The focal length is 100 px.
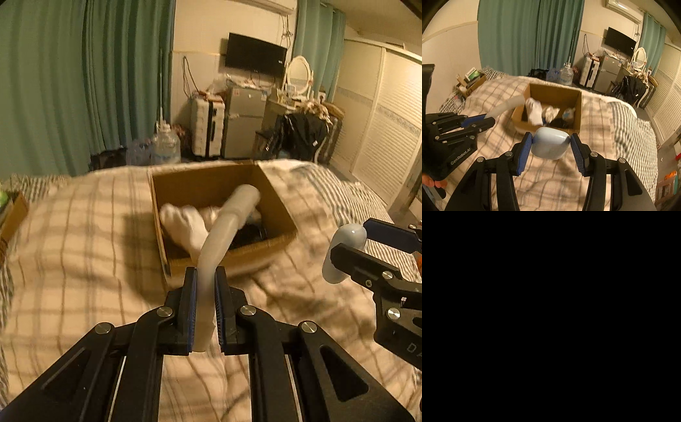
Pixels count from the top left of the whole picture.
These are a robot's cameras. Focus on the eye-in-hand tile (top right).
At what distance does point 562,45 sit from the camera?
1.909 metres

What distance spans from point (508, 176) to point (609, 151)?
0.335 metres

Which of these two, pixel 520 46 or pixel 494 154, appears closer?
pixel 494 154

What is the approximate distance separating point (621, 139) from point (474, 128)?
0.438 metres

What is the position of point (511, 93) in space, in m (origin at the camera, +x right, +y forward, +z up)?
(-0.192, 0.454, 0.076)

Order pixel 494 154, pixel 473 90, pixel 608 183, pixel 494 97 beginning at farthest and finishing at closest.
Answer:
1. pixel 473 90
2. pixel 494 97
3. pixel 494 154
4. pixel 608 183

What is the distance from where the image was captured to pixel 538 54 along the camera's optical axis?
6.805ft

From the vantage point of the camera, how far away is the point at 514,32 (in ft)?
3.545

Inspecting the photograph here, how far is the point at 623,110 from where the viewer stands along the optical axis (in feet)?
1.281

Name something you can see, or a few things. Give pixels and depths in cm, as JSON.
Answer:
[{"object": "pale blue rounded case", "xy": [549, 143], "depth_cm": 11.5}]

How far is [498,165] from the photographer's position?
5.8 cm

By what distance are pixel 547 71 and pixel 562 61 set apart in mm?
437

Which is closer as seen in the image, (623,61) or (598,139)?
(598,139)

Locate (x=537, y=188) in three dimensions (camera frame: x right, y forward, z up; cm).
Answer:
(-3.6, 20.0, -21.0)

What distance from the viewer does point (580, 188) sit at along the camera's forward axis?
17.2 centimetres

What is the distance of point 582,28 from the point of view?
1.518m

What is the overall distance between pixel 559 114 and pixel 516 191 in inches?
13.83

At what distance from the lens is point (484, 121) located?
133mm
